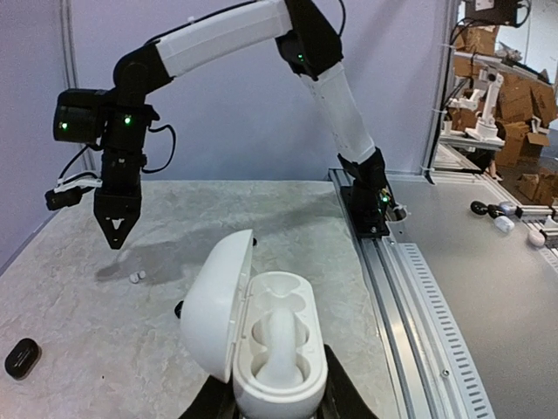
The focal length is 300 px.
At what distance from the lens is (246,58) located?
26.22 inches

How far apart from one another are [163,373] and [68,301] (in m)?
0.223

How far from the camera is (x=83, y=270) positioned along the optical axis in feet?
1.491

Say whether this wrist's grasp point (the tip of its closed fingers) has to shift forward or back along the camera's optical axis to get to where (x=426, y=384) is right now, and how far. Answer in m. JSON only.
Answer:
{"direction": "forward", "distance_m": 0.198}

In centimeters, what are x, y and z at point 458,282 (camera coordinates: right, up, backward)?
(31.7, -13.5, -44.1)

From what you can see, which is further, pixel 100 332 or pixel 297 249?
pixel 297 249

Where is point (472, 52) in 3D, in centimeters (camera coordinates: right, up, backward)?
(59.8, 46.4, -68.6)

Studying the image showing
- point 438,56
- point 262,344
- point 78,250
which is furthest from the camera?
point 438,56

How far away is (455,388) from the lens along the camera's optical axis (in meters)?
0.277

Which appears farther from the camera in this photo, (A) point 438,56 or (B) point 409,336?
(A) point 438,56

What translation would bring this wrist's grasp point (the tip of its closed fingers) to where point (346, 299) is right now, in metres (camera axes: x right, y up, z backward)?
(0.105, -0.090, -0.332)

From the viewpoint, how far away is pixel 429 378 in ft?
0.976

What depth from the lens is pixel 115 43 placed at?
2.066 ft

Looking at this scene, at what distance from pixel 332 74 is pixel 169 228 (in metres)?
0.420

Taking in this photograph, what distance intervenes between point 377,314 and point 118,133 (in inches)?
17.03

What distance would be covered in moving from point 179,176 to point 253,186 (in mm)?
245

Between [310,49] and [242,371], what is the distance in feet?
1.288

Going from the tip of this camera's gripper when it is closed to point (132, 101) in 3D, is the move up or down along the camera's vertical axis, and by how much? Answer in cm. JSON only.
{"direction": "up", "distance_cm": 17.8}

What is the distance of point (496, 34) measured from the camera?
261.8 cm

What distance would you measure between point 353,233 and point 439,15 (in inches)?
24.08

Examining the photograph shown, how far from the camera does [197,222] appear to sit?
0.598 metres

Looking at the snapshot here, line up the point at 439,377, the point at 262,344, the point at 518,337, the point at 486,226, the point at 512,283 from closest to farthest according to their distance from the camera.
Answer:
the point at 262,344
the point at 439,377
the point at 518,337
the point at 512,283
the point at 486,226

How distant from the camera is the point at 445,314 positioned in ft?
1.257

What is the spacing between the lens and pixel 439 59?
2.100ft

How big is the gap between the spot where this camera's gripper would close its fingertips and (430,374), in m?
0.329

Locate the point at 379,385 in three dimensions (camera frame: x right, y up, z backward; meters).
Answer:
(0.125, -0.218, -0.299)

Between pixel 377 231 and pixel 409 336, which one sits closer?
pixel 409 336
